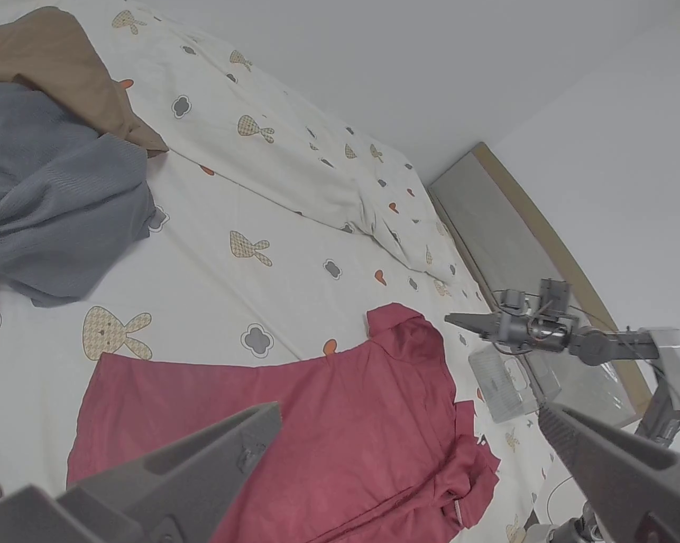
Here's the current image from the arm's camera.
is the surface at (590,142) more distant from the lens than the surface at (640,152)
=> yes
The surface at (640,152) and the surface at (314,370): distance? I need it in meters.
=> 1.611 m
The surface at (314,370) and the surface at (212,144): how much farther off is the second one? I need it in meters.
=> 0.122 m
What distance is the surface at (609,211) from the camera at? I need it in meters.
=> 0.845 m
